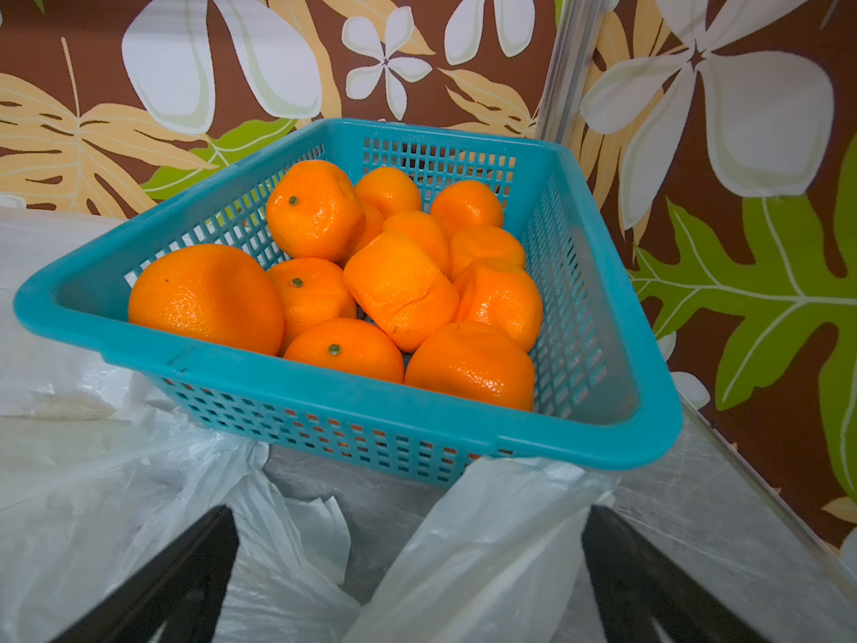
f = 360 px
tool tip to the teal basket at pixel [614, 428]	0.07m
